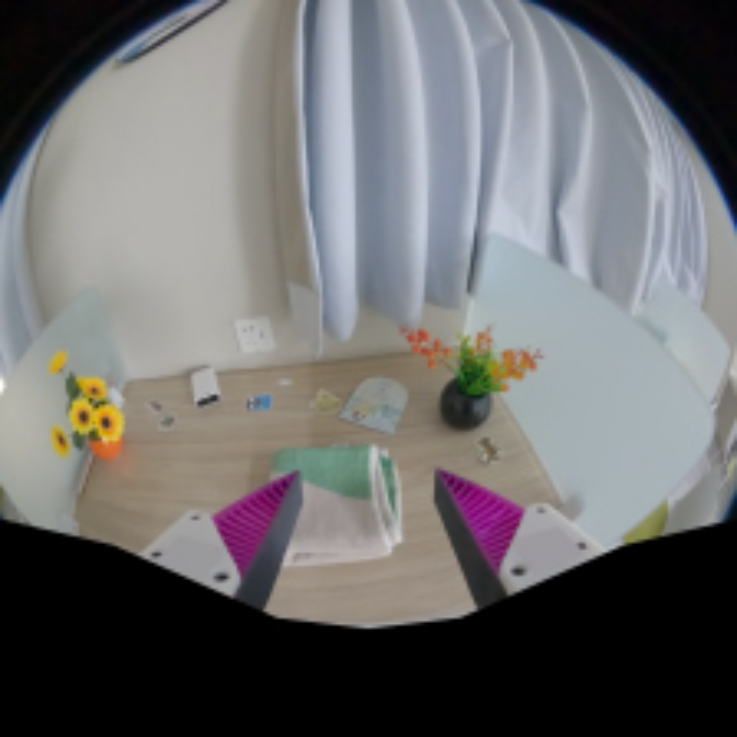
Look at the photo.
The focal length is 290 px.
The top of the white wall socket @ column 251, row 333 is thirteen centimetres above the table.
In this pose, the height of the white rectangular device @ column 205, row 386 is three centimetres.
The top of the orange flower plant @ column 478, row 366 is twenty-one centimetres above the table.
